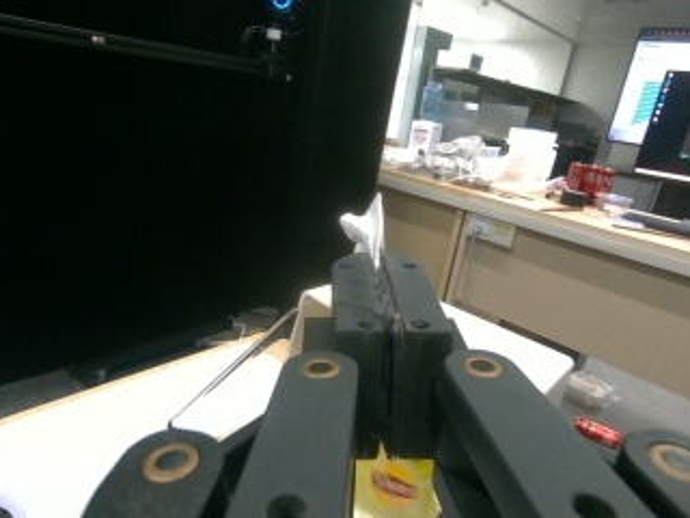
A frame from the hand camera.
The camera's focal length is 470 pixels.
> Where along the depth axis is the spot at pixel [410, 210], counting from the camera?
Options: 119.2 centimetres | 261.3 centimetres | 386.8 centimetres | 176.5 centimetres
176.5 centimetres
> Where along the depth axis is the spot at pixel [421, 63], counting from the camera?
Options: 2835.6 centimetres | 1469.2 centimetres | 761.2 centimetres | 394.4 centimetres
394.4 centimetres
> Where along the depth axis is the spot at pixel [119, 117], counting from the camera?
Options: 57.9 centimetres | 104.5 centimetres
104.5 centimetres
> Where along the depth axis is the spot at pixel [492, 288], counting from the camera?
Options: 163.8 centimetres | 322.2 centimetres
163.8 centimetres
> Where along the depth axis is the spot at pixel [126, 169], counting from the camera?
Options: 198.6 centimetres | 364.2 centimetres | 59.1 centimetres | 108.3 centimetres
108.3 centimetres
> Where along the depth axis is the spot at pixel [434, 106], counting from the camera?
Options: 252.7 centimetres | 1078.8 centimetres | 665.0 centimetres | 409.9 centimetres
409.9 centimetres
